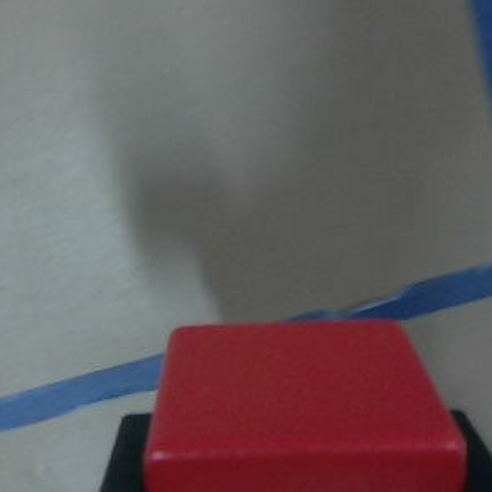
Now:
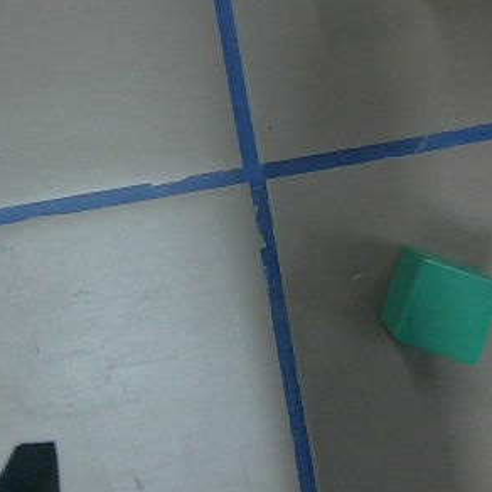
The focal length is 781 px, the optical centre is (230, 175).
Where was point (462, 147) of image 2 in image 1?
out of view
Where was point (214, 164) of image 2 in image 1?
[461, 255]
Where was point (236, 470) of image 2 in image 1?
out of view
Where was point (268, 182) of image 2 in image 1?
out of view
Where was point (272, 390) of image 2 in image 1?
out of view
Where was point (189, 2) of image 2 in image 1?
out of view
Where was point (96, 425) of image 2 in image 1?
out of view
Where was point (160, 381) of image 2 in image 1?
out of view
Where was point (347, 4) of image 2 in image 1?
out of view
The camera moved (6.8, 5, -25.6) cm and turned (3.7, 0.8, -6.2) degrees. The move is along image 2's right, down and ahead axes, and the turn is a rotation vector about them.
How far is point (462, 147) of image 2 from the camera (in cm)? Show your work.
In image 1: out of view, so can't triangulate
Depth ≈ 47.6 cm
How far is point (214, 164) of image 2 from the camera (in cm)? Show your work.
In image 1: (461, 255)
Lens distortion: small
Corrected for the turn = (461, 255) rotated by (-3.7, -0.8, 6.2) degrees = (439, 330)
Parallax in x = 439 - 214 = 225 px
Pixels from centre = 439 - 230 = 209 px
Depth = (focal length × move right - pixels from centre × move ahead) / parallax = (781 × 6.8 - 209 × (-25.6)) / 225 = (5310.8 - (-5350.4)) / 225 = 10661.2 / 225 = 47.4 cm
